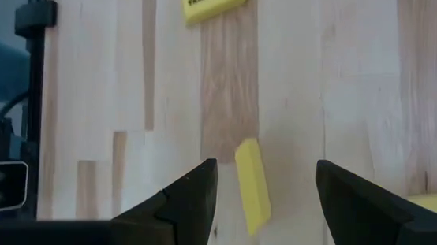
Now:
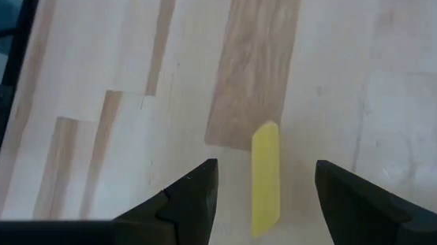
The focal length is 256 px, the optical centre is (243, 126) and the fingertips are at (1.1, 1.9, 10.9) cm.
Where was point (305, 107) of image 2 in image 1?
[276, 119]
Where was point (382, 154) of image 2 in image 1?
[346, 149]
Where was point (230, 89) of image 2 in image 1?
[213, 115]
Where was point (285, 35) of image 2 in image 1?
[250, 61]
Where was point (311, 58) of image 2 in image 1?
[275, 77]
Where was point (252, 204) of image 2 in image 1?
[245, 209]
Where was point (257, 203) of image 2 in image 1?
[249, 208]
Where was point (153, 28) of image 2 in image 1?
[141, 72]
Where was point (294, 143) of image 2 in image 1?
[271, 152]
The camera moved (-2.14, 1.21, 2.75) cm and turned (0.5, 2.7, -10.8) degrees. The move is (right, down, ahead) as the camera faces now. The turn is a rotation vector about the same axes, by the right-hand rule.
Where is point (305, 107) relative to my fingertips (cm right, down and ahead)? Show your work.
Same point in image 1: (276, 119)
Lens distortion: small
Corrected for the turn = (276, 119) rotated by (-0.5, -2.7, 10.8) degrees = (264, 126)
Shift in x = 264 - 305 = -41 px
Pixels from centre = 264 - 243 = 21 px
Depth = (focal length · move right - pixels from centre · move ahead) / shift = (256 · (-2.14) - 21 · 2.75) / (-41) = (-547.84 - 57.75) / (-41) = -605.59 / (-41) = 14.8 cm
Right of the camera = (x - centre x) · depth / focal length = (305 - 243) · 14.8 / 256 = 3.6 cm
Down from the camera = (y - centre y) · depth / focal length = (107 - 126) · 14.8 / 256 = -1.1 cm
Offset = (right, down, depth) - fingertips = (3.6, -1.1, 14.8) - (1.1, 1.9, 10.9) = (2.5, -3.0, 3.9) cm
Between the fingers? no
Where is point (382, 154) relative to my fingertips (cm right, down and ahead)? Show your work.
Same point in image 1: (346, 149)
Lens distortion: small
Corrected for the turn = (346, 149) rotated by (-0.5, -2.7, 10.8) degrees = (326, 168)
Shift in x = 326 - 382 = -56 px
Pixels from centre = 326 - 243 = 83 px
Depth = (focal length · move right - pixels from centre · move ahead) / shift = (256 · (-2.14) - 83 · 2.75) / (-56) = (-547.84 - 228.25) / (-56) = -776.09 / (-56) = 13.9 cm
Right of the camera ≈ 7.7 cm
Down from the camera ≈ 1.6 cm
Offset = (right, down, depth) - fingertips = (7.7, 1.6, 13.9) - (1.1, 1.9, 10.9) = (6.6, -0.3, 3.0) cm
Between the fingers? no
